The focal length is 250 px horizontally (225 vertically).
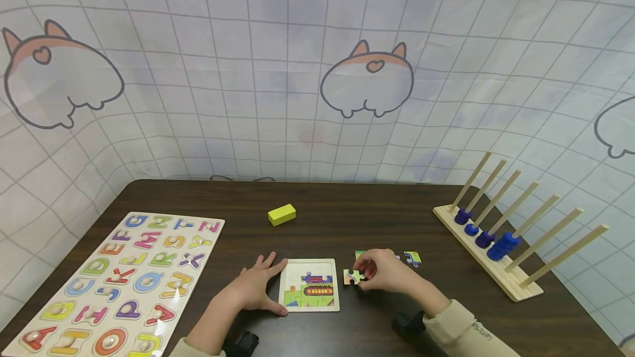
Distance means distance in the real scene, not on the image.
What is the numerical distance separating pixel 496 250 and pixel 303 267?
0.413 metres

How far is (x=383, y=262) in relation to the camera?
420 mm

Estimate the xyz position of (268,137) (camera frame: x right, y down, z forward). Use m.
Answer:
(-0.130, -0.119, 0.638)

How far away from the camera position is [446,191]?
29.06 inches

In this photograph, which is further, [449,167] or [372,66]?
[449,167]

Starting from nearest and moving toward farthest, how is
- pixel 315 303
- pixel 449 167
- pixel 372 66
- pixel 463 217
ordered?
pixel 315 303, pixel 372 66, pixel 463 217, pixel 449 167

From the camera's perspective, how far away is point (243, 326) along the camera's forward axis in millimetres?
407

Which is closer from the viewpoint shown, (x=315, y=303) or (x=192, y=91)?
(x=315, y=303)

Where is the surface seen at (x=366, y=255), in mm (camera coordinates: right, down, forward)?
(88, 155, 451)

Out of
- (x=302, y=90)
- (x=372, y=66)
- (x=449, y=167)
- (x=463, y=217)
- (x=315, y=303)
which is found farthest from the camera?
(x=449, y=167)

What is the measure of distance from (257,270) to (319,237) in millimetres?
185

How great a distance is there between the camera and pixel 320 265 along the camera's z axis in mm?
507

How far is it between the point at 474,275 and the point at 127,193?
84.6 cm

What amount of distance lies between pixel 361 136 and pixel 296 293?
0.426 meters

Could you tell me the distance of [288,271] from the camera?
0.494m

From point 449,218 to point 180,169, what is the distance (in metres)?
0.750

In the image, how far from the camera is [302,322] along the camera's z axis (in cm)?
42.3

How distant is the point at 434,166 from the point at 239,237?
56.9cm

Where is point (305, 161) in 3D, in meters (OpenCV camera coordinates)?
(-0.036, -0.054, 0.704)

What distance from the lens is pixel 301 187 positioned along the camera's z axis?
72.8 centimetres

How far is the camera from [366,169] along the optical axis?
729 mm

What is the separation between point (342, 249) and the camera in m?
0.545
